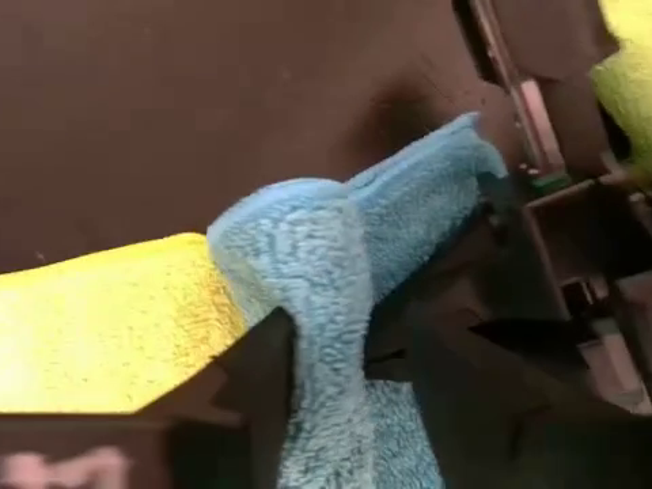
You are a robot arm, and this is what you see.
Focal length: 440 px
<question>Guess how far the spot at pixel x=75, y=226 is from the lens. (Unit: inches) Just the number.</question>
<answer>6.0</answer>
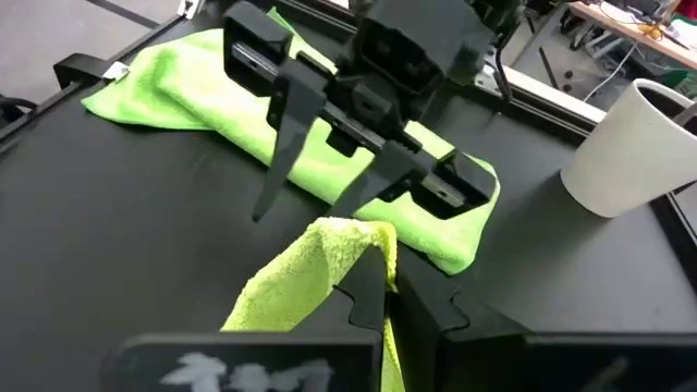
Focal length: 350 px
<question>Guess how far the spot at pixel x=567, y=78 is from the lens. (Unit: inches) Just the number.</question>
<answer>107.4</answer>
